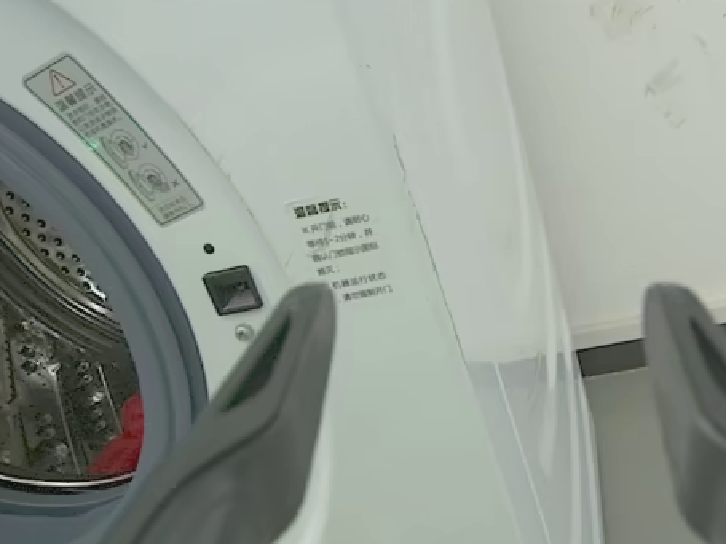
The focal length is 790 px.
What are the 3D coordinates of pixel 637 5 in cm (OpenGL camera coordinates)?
(29.4, 28.9, -81.9)

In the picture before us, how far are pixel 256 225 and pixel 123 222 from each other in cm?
7.4

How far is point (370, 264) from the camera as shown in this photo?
338 mm

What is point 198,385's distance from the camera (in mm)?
415

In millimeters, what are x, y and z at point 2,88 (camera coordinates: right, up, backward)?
(-152, 79, -360)

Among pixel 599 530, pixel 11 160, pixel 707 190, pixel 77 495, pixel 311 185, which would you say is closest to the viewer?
pixel 311 185

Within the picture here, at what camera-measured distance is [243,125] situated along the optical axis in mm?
320

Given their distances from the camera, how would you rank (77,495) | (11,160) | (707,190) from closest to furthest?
(11,160)
(77,495)
(707,190)

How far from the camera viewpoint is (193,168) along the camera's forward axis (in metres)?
0.356

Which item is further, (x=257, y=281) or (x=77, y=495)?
(x=77, y=495)

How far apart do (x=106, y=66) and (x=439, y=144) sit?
0.152 m

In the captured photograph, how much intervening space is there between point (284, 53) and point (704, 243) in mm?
761

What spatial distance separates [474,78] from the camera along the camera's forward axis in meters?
0.541

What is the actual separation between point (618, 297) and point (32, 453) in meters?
0.666

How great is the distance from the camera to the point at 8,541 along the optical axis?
0.532 m

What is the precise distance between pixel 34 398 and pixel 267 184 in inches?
22.22

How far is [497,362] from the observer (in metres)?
0.423

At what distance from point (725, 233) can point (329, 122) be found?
0.746 metres

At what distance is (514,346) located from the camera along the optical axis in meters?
0.487

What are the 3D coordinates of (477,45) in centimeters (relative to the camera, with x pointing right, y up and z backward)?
(8.7, 17.2, -59.2)

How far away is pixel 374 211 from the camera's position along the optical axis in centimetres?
32.7

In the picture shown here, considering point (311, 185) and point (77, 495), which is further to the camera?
point (77, 495)
